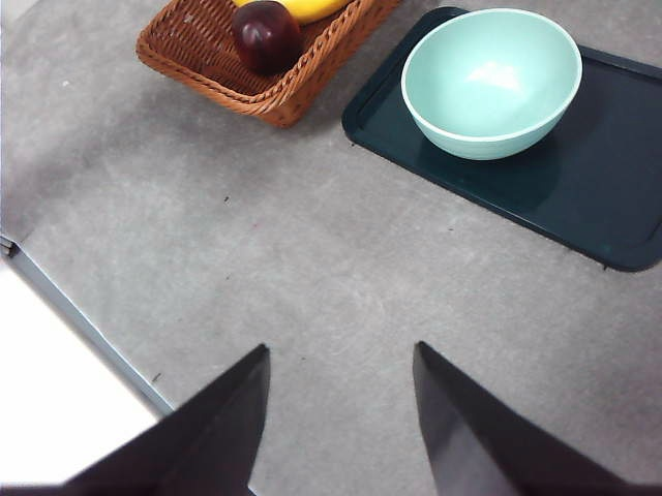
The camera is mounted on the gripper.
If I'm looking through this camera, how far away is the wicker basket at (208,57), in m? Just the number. 0.484
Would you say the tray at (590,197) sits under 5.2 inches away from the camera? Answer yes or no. No.
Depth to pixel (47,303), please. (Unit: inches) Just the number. 16.3
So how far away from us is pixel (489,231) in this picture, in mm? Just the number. 340
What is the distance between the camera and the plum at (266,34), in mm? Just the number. 408
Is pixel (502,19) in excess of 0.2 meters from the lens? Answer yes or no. Yes.
